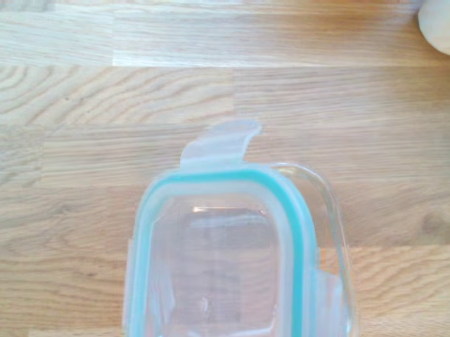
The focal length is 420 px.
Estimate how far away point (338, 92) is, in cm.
35.9
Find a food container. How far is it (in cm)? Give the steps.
Position in the image: (223, 254)
Endpoints: (135, 228), (342, 228)
Size in the image = 342 − 135 = 207 px
Actual size ≈ 16.0 cm
Distance = focal length × actual size / size in the image = 420 × 16.0 / 207 = 32.5 cm
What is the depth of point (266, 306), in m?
0.31
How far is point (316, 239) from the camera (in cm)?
32.5
